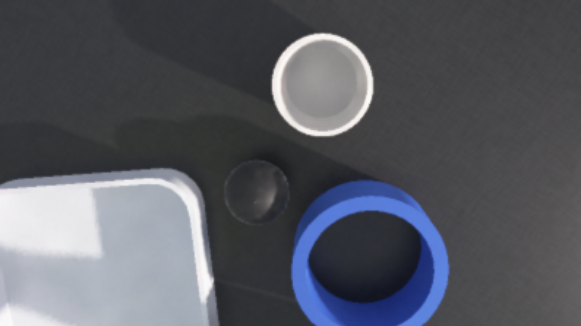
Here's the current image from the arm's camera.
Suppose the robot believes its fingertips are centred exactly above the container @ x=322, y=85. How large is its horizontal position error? 5.4 cm
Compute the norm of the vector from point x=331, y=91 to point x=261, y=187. 7.6 cm
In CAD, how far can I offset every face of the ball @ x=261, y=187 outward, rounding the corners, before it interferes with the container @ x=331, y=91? 3.0 cm
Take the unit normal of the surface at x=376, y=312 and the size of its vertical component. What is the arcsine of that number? 0 degrees
